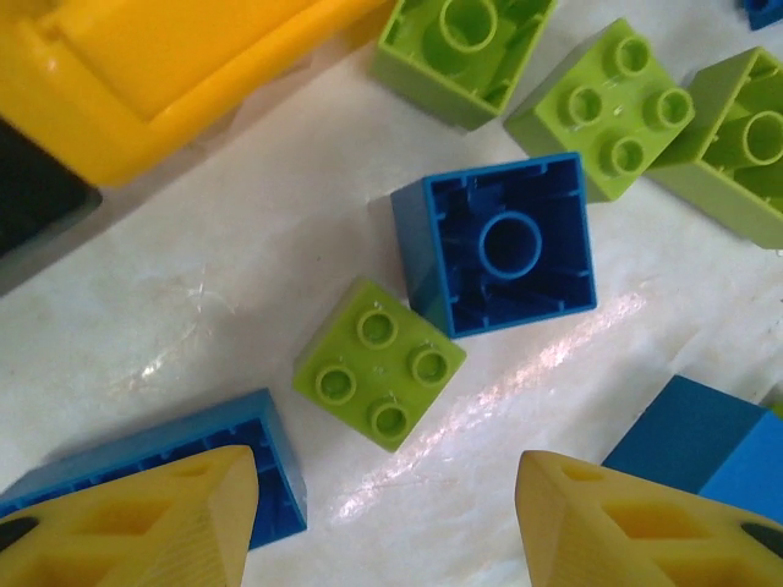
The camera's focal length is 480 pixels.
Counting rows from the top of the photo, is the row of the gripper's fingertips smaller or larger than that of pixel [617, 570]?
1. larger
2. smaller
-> 2.
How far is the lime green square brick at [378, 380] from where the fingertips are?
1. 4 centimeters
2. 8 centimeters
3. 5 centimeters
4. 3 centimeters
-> 4.
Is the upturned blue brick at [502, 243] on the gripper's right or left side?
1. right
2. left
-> 1.
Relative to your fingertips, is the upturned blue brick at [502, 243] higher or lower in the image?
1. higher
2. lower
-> 1.
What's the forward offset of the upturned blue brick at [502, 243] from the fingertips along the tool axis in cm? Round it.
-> 3 centimeters
